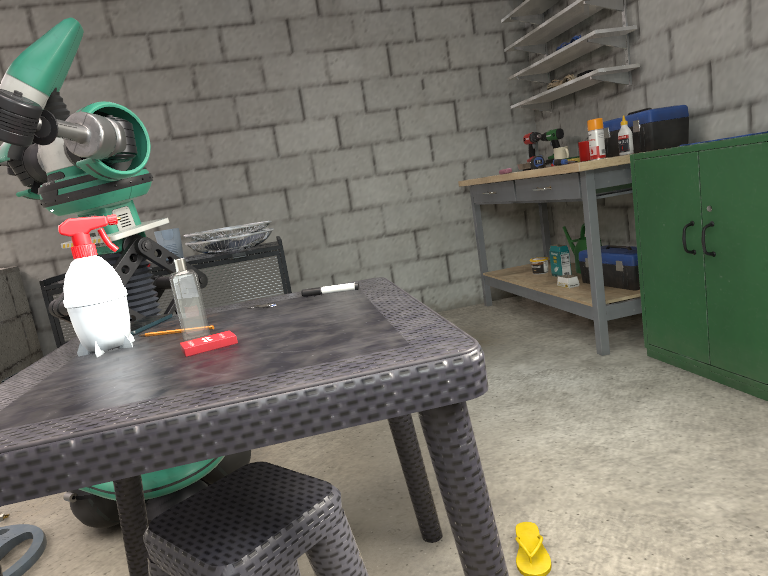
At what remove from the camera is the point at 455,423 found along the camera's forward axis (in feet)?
2.361

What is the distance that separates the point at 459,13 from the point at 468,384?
360.4 centimetres

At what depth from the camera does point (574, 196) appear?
2.512 m

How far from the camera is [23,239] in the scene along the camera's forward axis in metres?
3.291

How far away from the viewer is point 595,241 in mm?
2454

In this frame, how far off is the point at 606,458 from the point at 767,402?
2.195ft

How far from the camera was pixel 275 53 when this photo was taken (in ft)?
11.322

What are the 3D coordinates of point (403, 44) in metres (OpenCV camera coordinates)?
(0.130, -1.621, 3.614)

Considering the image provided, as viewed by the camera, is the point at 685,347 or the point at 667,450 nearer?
the point at 667,450

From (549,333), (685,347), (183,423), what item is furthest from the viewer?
(549,333)

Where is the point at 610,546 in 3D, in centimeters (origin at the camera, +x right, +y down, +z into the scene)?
(54.1, 61.8, 129.8)

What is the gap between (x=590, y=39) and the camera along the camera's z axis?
277.7 cm

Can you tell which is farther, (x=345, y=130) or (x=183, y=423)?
(x=345, y=130)

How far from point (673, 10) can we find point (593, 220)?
1.054 metres

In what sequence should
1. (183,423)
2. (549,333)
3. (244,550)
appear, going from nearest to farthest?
(183,423) < (244,550) < (549,333)

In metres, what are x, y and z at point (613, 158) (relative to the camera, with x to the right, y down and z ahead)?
(0.999, -0.564, 2.364)

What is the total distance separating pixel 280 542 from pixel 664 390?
1.773 meters

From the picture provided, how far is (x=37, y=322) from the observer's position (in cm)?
337.2

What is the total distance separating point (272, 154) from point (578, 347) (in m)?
2.217

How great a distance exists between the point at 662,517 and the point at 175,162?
3.178 metres

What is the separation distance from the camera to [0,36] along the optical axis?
3125 millimetres

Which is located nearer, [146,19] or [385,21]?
[146,19]

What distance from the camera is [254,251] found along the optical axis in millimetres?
2473
